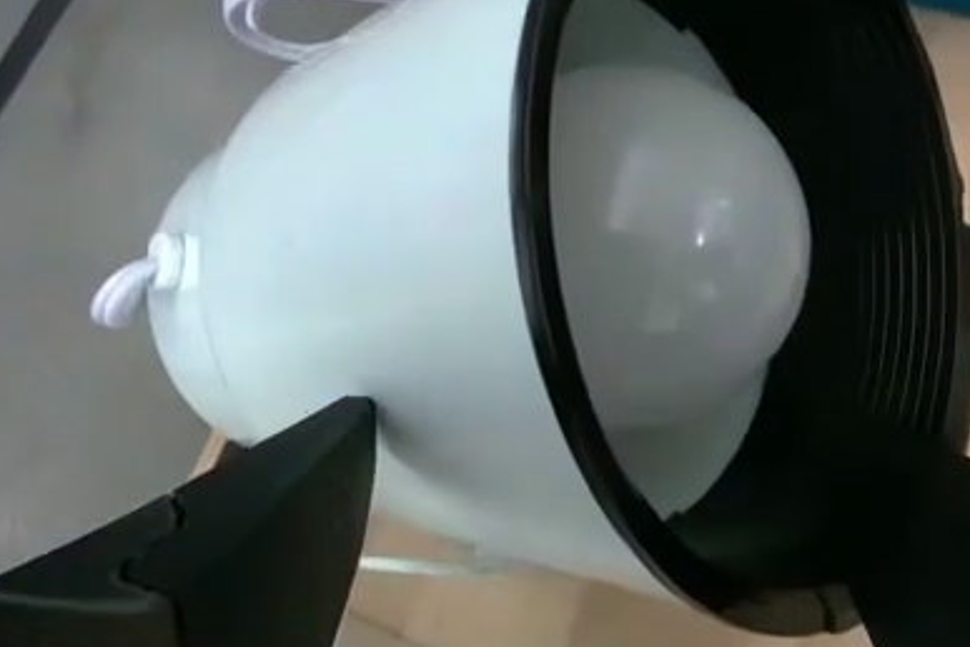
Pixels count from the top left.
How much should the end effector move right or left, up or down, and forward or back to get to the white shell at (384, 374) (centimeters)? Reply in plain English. The move is 2.7cm left, 0.9cm up and 0.0cm back.
